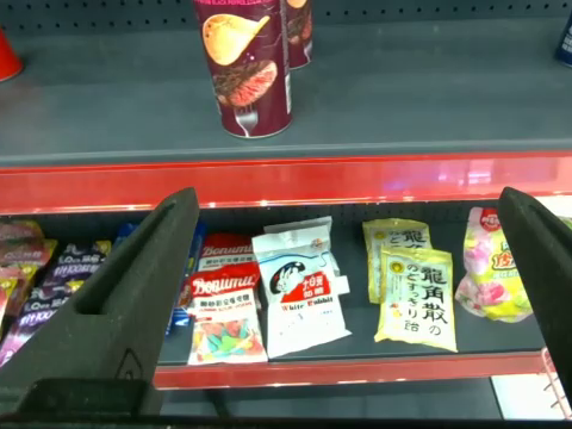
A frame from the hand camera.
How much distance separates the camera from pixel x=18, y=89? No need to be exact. 45 centimetres
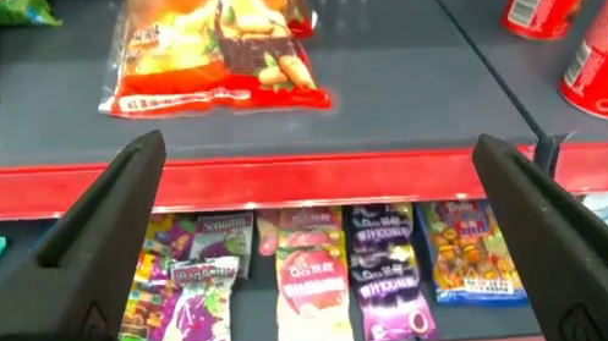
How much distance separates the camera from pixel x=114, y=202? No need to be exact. 10 centimetres
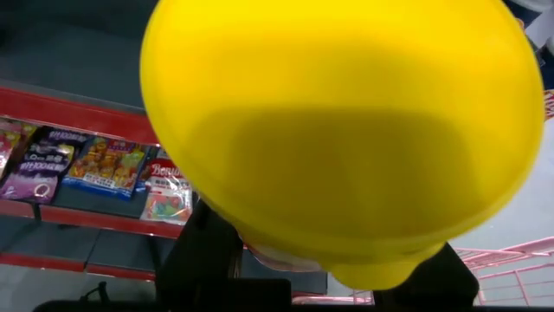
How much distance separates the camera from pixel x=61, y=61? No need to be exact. 39 centimetres
